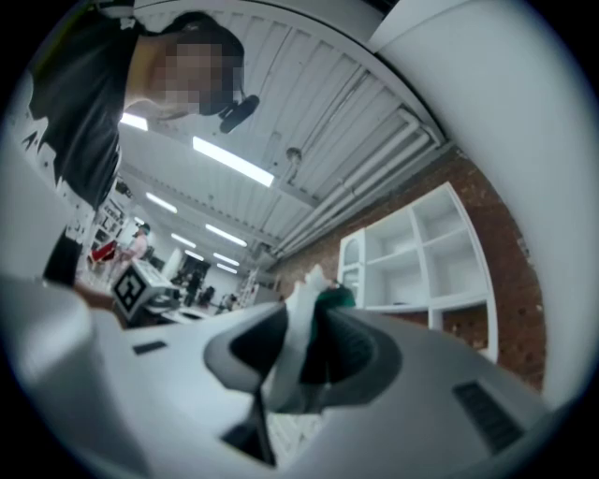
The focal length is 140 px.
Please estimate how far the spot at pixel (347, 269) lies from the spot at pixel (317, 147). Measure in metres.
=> about 1.46 metres
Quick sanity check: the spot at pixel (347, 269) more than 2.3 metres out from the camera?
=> no
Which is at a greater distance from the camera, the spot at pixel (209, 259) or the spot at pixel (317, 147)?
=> the spot at pixel (209, 259)
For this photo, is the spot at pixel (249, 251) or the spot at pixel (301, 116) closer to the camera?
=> the spot at pixel (301, 116)
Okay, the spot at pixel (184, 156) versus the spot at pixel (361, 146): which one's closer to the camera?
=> the spot at pixel (361, 146)
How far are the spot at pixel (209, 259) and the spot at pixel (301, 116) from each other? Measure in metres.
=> about 7.99 metres
